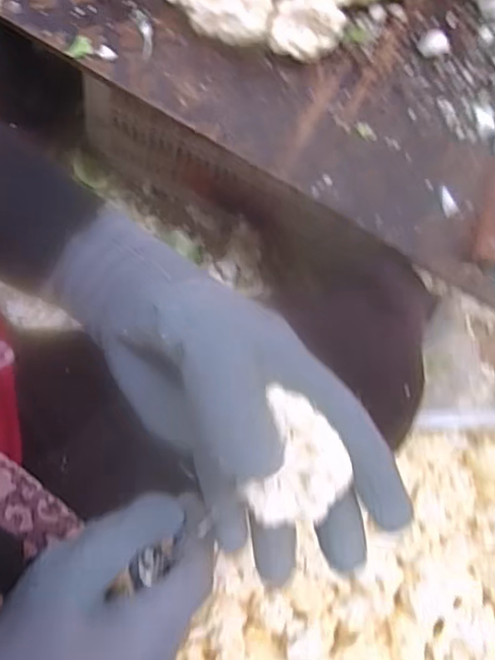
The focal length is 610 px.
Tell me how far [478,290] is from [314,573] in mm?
358

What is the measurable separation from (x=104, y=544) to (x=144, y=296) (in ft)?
0.400

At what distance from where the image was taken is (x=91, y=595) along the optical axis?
28.8cm

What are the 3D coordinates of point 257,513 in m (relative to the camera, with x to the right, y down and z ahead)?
(0.000, 0.078, 0.286)

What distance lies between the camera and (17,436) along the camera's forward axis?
0.415m

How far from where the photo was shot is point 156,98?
0.648 m

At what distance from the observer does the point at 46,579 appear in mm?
291

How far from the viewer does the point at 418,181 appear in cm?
71.0

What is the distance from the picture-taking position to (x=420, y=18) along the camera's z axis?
74.8cm

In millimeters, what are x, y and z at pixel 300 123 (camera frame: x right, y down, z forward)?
(52, -239, 689)

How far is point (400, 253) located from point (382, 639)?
0.420 metres

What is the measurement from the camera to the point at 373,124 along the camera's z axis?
71.3 cm

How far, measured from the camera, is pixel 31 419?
0.423 meters

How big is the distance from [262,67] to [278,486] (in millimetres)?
540

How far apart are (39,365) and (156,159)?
1.642 ft

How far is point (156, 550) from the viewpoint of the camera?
30.2 cm

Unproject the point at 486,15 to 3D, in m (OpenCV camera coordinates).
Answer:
(0.279, -0.390, 0.766)
